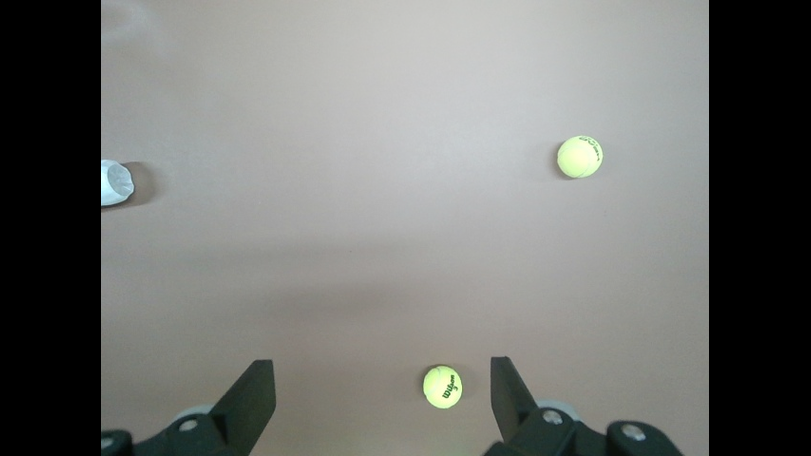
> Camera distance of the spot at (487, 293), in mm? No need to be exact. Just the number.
653
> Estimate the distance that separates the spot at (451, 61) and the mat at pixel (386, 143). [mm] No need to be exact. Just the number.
172
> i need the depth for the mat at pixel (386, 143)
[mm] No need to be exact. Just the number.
627
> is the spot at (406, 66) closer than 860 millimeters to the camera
yep
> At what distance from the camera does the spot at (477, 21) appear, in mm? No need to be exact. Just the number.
597
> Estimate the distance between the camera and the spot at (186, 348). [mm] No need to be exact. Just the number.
685
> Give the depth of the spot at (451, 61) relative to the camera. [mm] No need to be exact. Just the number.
606
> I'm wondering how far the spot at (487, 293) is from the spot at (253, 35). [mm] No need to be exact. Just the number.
594
